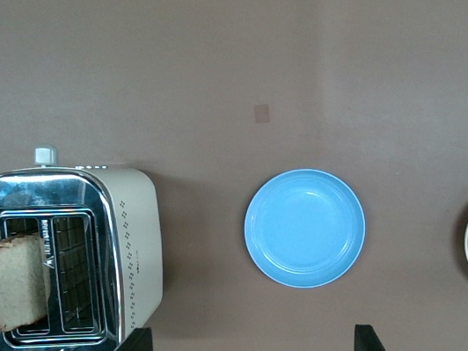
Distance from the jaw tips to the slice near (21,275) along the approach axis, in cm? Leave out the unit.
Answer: 21.6
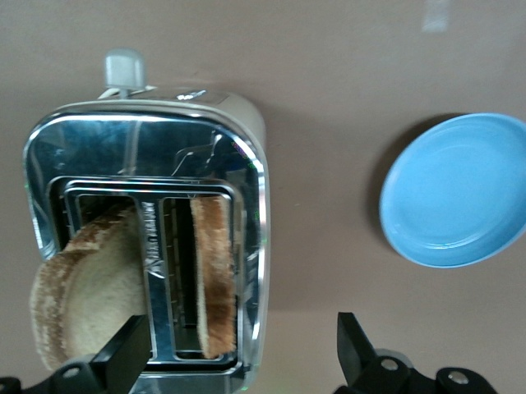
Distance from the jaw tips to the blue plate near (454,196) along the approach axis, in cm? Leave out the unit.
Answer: 23.6
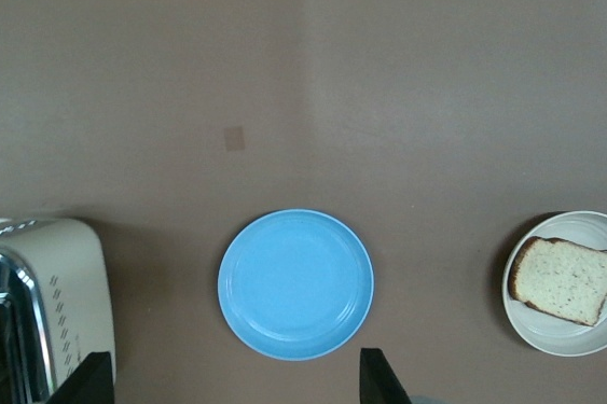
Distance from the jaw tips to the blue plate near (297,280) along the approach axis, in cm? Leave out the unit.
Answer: 37.6
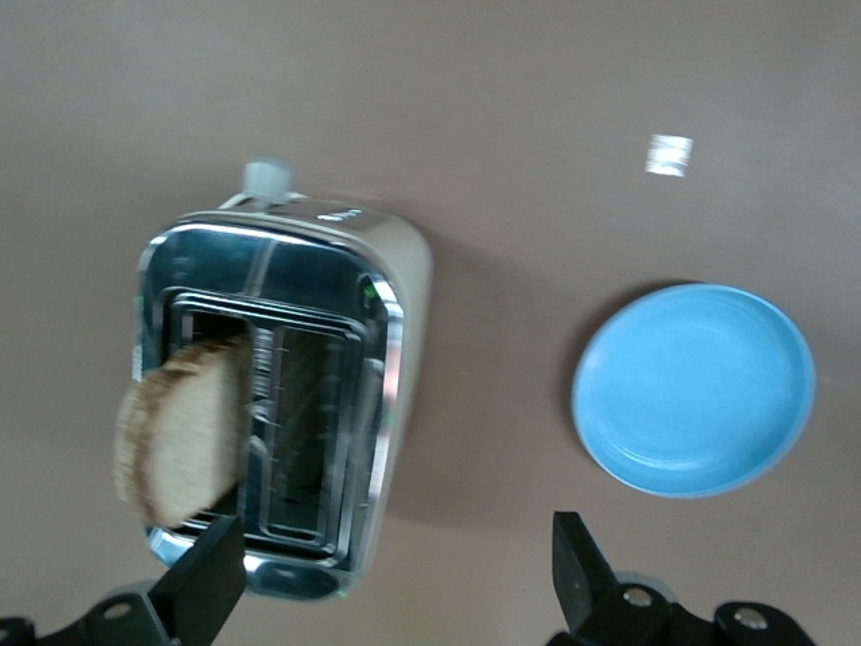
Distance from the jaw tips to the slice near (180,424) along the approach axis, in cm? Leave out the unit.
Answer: 10.9
